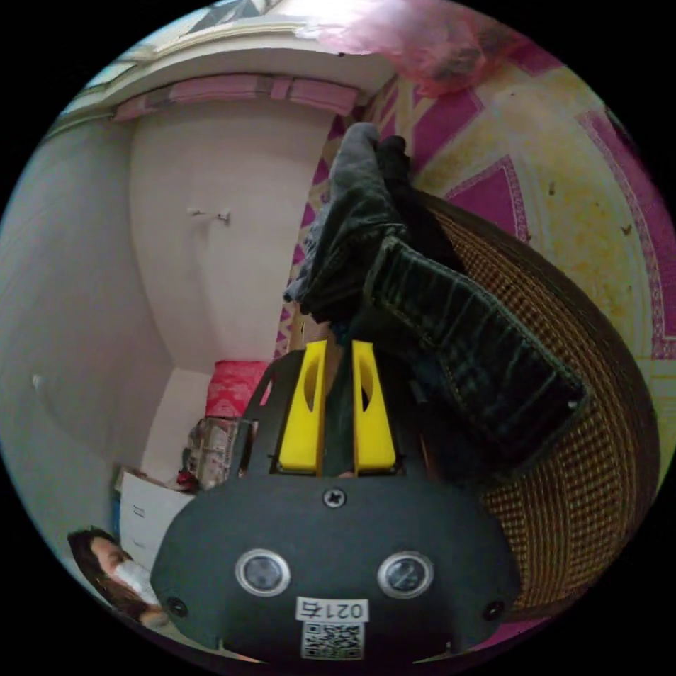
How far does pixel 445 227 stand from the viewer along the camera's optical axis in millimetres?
236

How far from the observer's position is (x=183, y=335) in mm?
2477

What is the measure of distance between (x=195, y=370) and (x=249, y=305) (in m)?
1.925

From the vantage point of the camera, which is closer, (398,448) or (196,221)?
(398,448)

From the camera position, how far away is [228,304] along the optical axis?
2217mm

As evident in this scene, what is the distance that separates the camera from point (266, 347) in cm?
276.2

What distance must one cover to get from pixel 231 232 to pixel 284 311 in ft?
3.516

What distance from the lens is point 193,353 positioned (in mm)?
2749

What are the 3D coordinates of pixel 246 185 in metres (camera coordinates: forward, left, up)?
(1.352, 0.807, 1.344)

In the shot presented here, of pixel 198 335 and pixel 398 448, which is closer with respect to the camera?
pixel 398 448

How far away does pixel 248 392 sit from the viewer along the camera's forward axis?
2.624 m

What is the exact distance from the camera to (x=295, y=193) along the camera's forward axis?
144.1cm

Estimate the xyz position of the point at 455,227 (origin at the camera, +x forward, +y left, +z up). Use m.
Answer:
(0.219, -0.157, 0.149)

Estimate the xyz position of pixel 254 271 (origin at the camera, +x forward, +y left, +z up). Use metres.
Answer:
(1.965, 0.895, 0.707)

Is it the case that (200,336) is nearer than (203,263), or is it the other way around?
(203,263)

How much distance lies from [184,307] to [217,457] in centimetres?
214.2

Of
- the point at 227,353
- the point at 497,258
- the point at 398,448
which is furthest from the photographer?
the point at 227,353

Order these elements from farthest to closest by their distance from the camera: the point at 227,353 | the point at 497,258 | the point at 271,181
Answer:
1. the point at 227,353
2. the point at 271,181
3. the point at 497,258

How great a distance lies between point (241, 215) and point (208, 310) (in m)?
1.306

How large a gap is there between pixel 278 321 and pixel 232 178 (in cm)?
168.0

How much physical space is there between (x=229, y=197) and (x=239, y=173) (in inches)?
9.50

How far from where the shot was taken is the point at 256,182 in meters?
1.344

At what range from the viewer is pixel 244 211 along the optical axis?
1.520m
